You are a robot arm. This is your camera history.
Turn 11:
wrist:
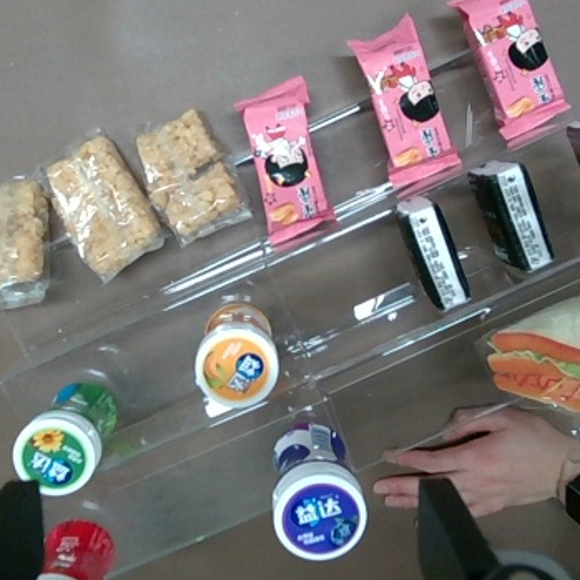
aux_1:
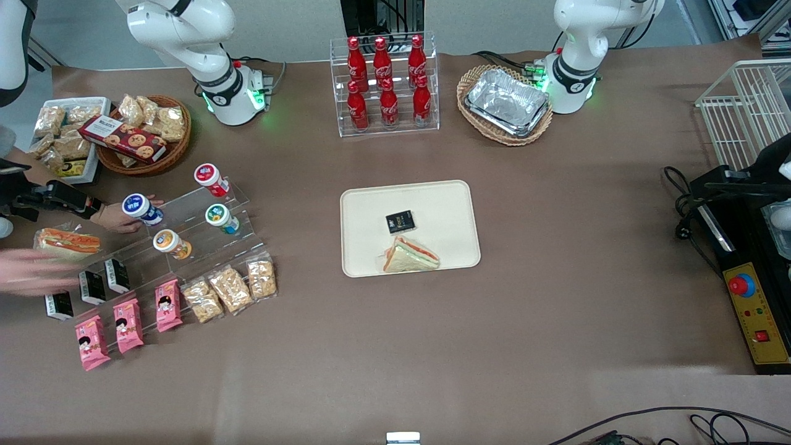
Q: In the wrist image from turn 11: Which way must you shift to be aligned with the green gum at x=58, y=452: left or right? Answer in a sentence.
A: The green gum at x=58, y=452 lies to the gripper's left.
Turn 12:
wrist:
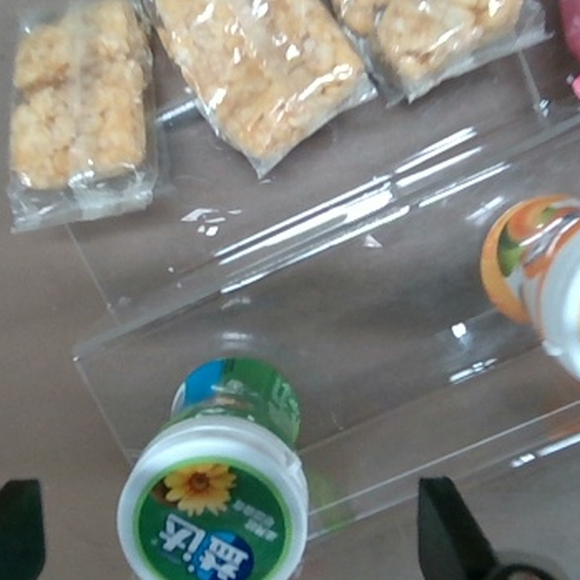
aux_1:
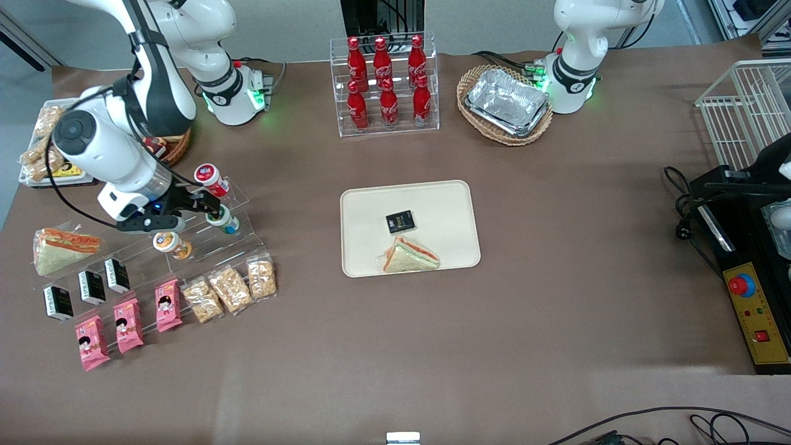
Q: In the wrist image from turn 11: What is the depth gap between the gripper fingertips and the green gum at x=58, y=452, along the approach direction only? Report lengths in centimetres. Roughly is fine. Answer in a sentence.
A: Along where the gripper points, the separation between its tips and the green gum at x=58, y=452 is 26 cm.
